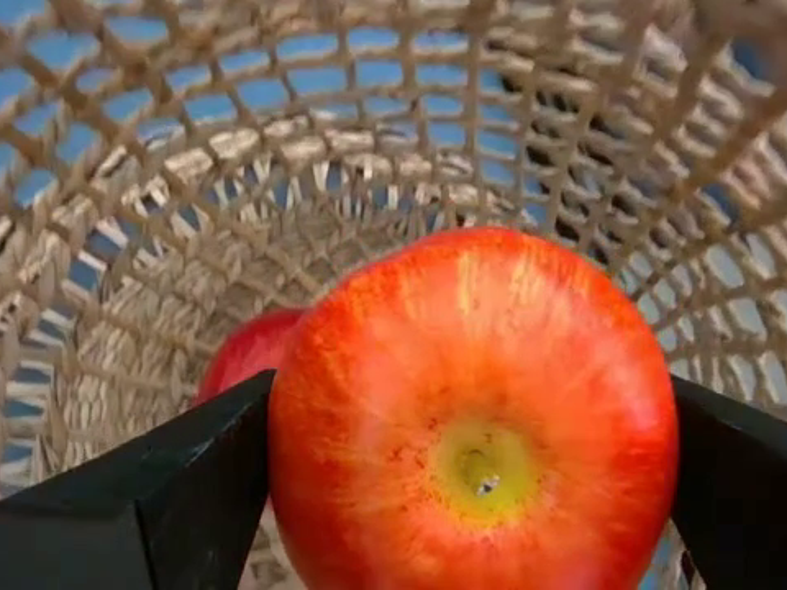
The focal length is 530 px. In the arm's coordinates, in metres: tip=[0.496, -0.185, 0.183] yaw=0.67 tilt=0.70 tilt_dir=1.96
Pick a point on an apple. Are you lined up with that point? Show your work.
Apple: pixel (474, 417)
Where the gripper would land if it went straight down: (454, 388)
Error right in the image: about -0.007 m (as if seen from straight overhead; perspective puts the point's pixel right of the landing spot)
Error up in the image: about -0.009 m
Image right, in the arm's axes = (cos(yaw), sin(yaw)) = (cos(0.67), sin(0.67)) = (0.784, 0.621)
Image up, in the arm's axes = (-sin(yaw), cos(yaw)) = (-0.621, 0.784)
Move = error right * image right + error up * image up = -0.007 * (0.784, 0.621) + (-0.009) * (-0.621, 0.784) = (0.000, -0.011) m
Target = tip + move = (0.496, -0.185) + (0.000, -0.011) = (0.496, -0.196) m
Length of the move = sqrt(0.000^2 + (-0.011)^2) = 0.011 m
Lined up (within 0.02 m)? 0.011 < 0.02, so yes
